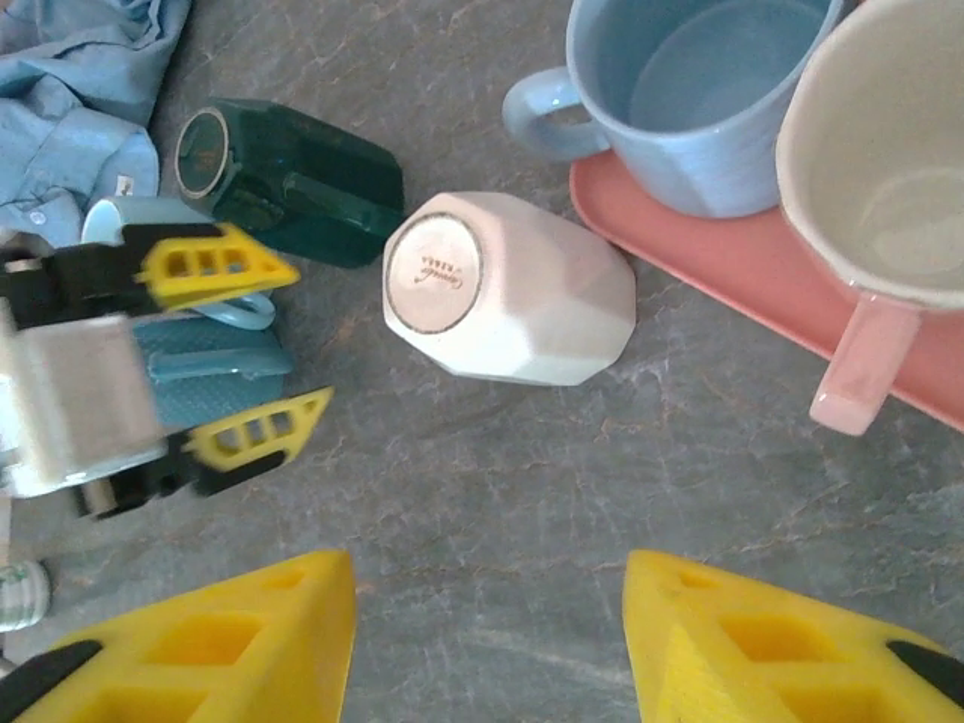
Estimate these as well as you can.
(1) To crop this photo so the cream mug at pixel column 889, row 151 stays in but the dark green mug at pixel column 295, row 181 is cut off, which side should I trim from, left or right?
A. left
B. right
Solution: A
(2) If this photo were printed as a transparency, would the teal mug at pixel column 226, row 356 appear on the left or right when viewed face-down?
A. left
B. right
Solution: B
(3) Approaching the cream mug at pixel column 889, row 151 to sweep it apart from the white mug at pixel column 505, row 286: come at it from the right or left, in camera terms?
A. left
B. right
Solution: A
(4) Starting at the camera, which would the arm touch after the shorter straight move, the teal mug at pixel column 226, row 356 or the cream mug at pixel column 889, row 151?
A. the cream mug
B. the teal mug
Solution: A
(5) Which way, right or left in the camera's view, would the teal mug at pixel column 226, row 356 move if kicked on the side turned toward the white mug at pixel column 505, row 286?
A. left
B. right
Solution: A
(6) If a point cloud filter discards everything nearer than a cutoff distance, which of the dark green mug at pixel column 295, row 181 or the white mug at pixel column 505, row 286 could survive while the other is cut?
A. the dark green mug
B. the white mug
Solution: A
